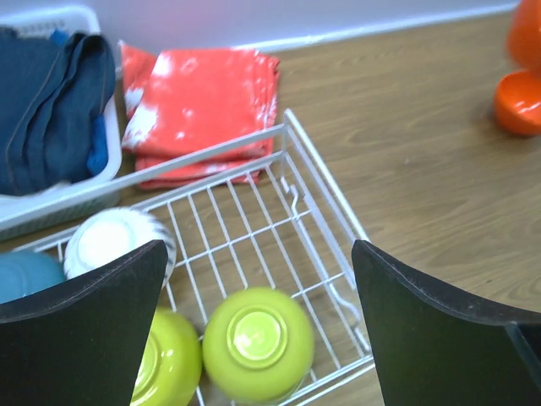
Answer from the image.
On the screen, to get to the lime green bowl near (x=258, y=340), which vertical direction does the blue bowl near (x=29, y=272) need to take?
down

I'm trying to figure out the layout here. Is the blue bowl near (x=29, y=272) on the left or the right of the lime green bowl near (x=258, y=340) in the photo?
left

